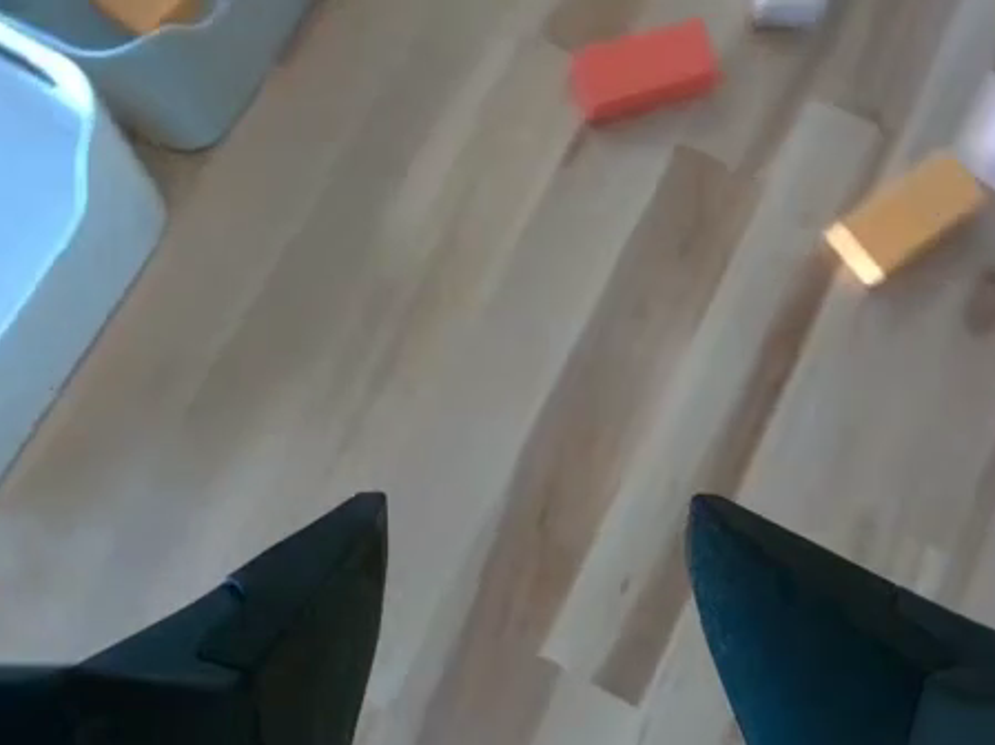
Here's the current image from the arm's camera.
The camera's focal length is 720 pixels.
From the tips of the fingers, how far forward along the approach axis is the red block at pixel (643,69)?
Approximately 25.0 cm.
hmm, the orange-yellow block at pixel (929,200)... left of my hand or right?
Right.
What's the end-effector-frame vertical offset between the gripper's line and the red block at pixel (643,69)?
Up by 8.7 cm.
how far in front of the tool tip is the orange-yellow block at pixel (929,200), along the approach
Approximately 21.7 cm.
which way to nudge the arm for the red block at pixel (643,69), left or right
Right.
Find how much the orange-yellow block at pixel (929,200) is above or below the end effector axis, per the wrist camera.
Up by 3.4 cm.
